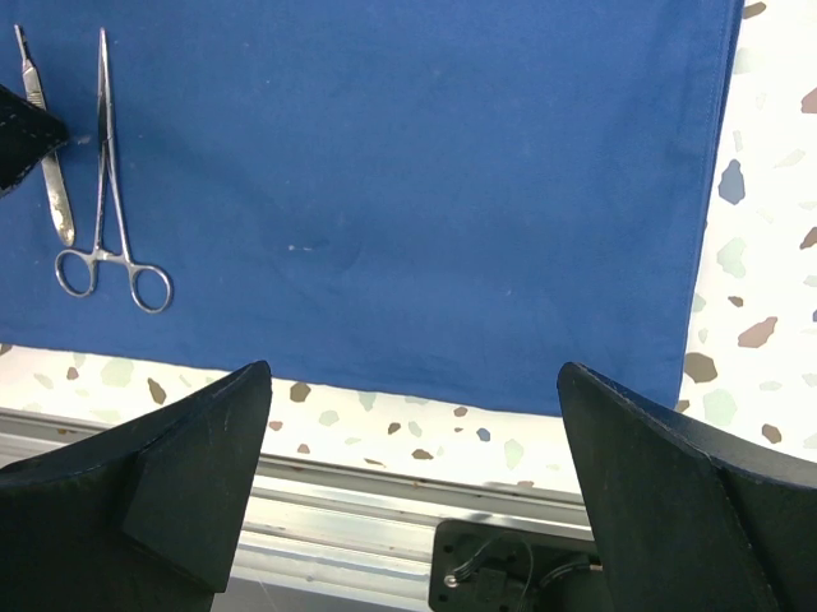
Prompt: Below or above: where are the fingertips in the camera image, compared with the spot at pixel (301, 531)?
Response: above

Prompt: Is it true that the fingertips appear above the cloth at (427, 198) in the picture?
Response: no

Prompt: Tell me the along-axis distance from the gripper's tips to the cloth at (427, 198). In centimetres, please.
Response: approximately 13.8 centimetres

